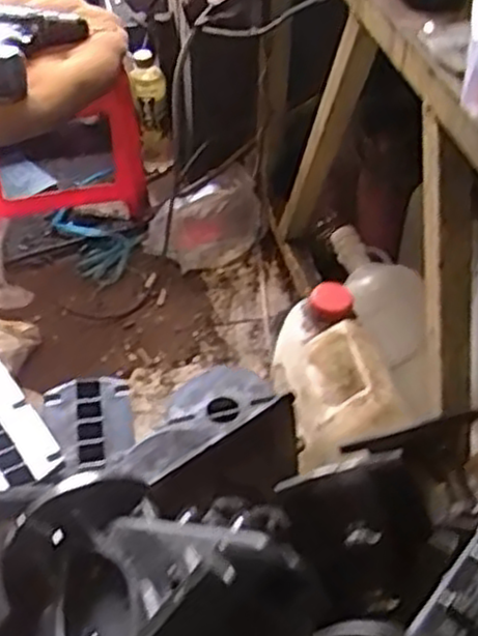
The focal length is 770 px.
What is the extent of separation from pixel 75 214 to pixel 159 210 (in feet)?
0.494

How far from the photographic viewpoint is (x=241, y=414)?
2.677ft

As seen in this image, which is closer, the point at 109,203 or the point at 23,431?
the point at 23,431

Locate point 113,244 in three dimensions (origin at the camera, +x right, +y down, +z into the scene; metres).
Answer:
(-0.196, -0.117, 1.215)

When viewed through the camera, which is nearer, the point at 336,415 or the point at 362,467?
the point at 362,467

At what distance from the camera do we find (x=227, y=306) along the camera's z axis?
113.5 cm

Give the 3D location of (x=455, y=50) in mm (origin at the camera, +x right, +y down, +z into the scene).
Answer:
(165, -205, 570)

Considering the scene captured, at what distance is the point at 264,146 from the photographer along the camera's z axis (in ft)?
3.666

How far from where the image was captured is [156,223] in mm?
1208

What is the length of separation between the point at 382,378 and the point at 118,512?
0.323 m

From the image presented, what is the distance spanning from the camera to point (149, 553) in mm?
469

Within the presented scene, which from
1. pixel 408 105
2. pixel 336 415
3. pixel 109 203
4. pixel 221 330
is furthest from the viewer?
pixel 109 203

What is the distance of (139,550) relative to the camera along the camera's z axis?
476 millimetres

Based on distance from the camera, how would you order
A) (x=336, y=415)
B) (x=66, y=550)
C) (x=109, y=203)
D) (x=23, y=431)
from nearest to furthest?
1. (x=66, y=550)
2. (x=336, y=415)
3. (x=23, y=431)
4. (x=109, y=203)

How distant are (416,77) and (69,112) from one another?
2.011ft

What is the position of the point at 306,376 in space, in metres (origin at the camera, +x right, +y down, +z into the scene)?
(0.065, 0.055, 0.750)

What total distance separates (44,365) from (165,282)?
0.221 meters

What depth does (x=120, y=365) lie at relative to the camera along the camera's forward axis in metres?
1.058

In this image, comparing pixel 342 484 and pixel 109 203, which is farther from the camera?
pixel 109 203

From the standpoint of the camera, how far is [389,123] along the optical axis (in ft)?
3.316

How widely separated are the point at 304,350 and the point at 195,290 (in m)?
0.404

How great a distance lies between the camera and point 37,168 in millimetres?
1327

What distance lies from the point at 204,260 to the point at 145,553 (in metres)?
0.769
